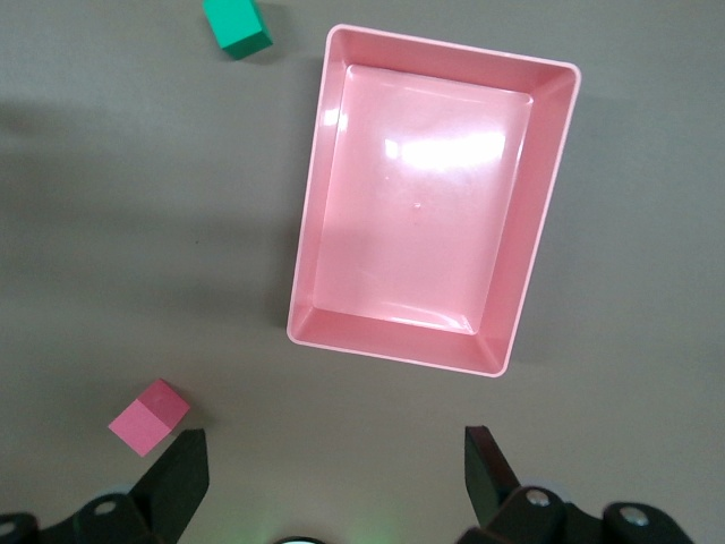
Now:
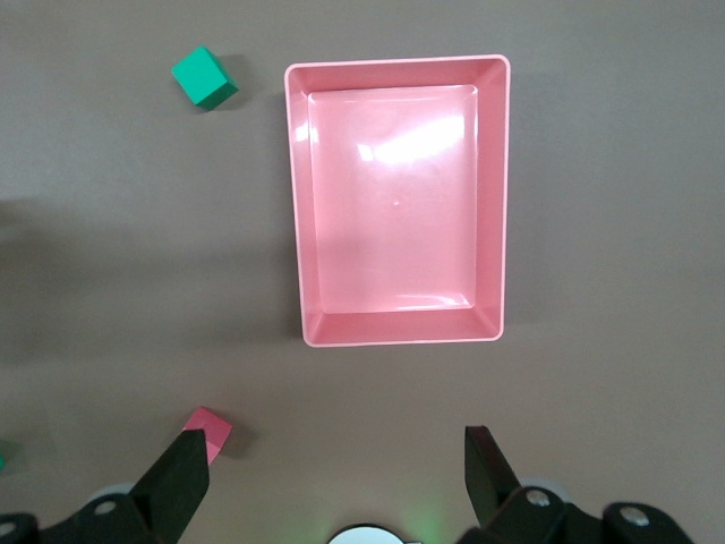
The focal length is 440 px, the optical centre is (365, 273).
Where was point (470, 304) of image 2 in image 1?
[473, 330]
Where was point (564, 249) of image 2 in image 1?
[586, 293]
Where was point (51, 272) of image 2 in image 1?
[25, 200]
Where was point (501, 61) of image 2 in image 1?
[571, 72]
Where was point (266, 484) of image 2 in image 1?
[214, 475]
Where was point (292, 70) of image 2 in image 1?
[337, 32]
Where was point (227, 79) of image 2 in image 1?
[262, 28]
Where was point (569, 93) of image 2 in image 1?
[630, 126]
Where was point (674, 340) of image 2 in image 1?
[679, 414]
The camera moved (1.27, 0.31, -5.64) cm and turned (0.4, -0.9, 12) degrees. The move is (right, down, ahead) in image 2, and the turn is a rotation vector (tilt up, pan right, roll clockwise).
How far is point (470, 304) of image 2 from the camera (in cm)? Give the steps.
Match in image 1: (473, 330)
Lens distortion: small
With the camera's turn undone = (473, 330) rotated by (-0.4, 0.9, -12) degrees = (490, 309)
Shift in x = 490 - 470 = 20 px
Pixels from centre = 490 - 365 = 125 px
Depth = (focal length * move right - pixels from centre * move ahead) / shift = (440 * 1.27 - 125 * (-5.64)) / 20 = (558.8 - (-705)) / 20 = 1263.8 / 20 = 63.2 cm
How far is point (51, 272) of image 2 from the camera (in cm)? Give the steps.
Match in image 1: (25, 200)
Lens distortion: small
With the camera's turn undone = (25, 200) rotated by (-0.4, 0.9, -12) degrees = (29, 275)
Shift in x = 29 - 51 = -22 px
Pixels from centre = 29 - 365 = -336 px
Depth = (focal length * move right - pixels from centre * move ahead) / shift = (440 * 1.27 - (-336) * (-5.64)) / (-22) = (558.8 - 1895.04) / (-22) = -1336.24 / (-22) = 60.7 cm
